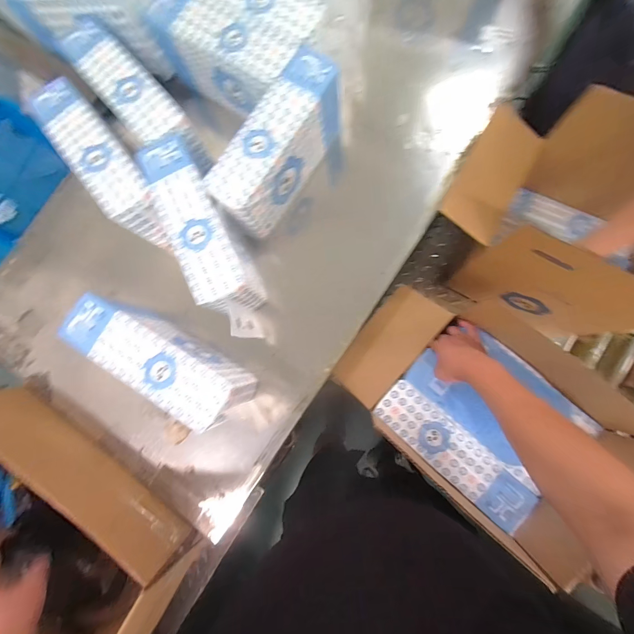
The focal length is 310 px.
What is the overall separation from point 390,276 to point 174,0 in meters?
0.689

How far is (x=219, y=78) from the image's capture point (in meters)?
0.645

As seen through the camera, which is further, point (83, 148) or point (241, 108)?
point (241, 108)

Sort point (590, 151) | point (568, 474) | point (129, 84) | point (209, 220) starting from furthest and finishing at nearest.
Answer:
point (590, 151) → point (129, 84) → point (209, 220) → point (568, 474)

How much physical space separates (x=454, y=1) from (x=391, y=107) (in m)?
0.257

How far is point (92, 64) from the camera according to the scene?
607mm

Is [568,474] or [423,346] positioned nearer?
[568,474]

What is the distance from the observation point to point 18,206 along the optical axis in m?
1.524

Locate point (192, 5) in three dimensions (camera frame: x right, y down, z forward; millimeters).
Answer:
(-243, -608, 606)

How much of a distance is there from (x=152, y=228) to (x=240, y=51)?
0.373m

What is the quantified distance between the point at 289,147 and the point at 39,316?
2.230ft

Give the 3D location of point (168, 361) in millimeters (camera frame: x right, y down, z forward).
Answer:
(-242, 72, 507)

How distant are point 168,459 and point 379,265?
600 millimetres

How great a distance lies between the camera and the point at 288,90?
1.856 ft

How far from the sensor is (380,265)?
0.669 m

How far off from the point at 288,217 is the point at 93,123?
1.346 ft

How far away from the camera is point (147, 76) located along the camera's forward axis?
23.27 inches

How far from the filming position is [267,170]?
0.549 metres

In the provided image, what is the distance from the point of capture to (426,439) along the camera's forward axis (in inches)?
23.47

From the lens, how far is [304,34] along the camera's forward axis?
57.9 cm

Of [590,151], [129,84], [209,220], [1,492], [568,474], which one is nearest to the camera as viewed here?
[568,474]

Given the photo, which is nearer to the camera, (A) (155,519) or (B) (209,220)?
(B) (209,220)

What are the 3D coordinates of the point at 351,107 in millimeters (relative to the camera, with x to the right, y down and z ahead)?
(89, -536, 794)
